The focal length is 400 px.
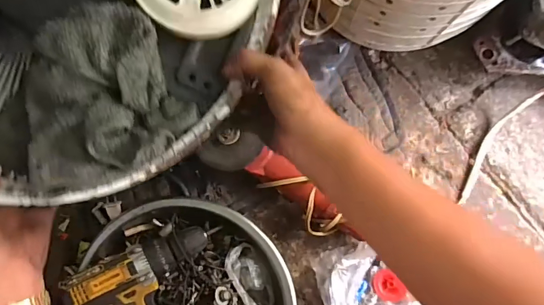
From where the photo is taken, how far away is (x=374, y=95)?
0.616 meters

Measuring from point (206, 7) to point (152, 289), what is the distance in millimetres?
342

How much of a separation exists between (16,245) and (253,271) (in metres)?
0.297

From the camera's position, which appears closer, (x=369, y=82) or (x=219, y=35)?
(x=219, y=35)

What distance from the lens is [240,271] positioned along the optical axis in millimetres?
536

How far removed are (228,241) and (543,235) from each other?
0.434 metres

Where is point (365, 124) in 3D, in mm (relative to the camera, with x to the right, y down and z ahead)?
(132, -38, 607)

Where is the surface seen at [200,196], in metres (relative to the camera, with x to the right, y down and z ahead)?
(-0.112, 0.069, 0.598)

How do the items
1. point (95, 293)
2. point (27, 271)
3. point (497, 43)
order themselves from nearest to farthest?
point (27, 271), point (95, 293), point (497, 43)

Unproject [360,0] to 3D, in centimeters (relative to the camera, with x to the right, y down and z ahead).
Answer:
(9.7, -17.0, 48.7)

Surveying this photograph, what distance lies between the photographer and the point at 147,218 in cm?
54.0

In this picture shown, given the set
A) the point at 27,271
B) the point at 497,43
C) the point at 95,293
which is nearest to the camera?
the point at 27,271

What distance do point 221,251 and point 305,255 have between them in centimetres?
12.9

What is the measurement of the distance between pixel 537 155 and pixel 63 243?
2.367ft

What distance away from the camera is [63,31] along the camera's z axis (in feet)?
0.980

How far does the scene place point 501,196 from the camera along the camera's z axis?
0.598m

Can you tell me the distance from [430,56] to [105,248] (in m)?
0.549

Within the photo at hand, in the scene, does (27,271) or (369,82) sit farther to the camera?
(369,82)

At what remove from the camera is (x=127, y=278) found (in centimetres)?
47.2

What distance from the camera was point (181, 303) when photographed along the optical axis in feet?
1.565

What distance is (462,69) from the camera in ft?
2.042

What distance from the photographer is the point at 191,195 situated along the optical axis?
600 mm
